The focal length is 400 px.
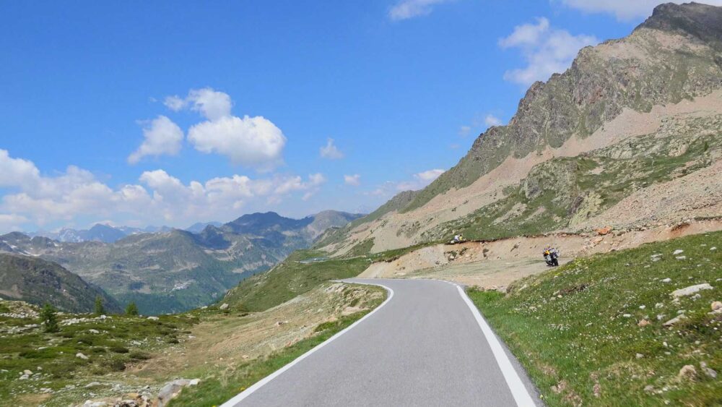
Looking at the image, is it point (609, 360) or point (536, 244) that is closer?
point (609, 360)

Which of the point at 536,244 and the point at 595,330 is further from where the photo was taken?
the point at 536,244

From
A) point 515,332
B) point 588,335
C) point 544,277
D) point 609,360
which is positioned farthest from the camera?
point 544,277

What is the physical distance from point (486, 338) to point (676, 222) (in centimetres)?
3588

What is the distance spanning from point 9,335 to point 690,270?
59.9 metres

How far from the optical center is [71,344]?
3875cm

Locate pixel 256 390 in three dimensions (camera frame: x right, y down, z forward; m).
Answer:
(-2.41, 4.31, 9.20)

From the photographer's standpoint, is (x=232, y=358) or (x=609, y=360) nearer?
(x=609, y=360)

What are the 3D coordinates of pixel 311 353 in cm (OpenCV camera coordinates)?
(-162, 492, 1305)

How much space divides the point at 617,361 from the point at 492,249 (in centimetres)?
6442

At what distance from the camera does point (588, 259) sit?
83.9 feet

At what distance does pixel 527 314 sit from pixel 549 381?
8.05 metres

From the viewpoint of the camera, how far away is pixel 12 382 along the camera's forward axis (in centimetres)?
2462

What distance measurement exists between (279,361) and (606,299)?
37.3 feet

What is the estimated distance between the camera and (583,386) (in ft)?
24.3

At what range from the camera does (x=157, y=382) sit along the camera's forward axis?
24203 millimetres

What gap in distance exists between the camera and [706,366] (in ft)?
20.5

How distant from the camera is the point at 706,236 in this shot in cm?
2148

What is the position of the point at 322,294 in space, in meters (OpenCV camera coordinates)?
(-5.75, 13.54, 59.31)

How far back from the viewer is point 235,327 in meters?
58.6

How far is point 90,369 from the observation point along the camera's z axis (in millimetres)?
30484

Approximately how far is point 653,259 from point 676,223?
2369 centimetres

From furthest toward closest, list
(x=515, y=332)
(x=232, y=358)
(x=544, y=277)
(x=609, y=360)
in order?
1. (x=232, y=358)
2. (x=544, y=277)
3. (x=515, y=332)
4. (x=609, y=360)
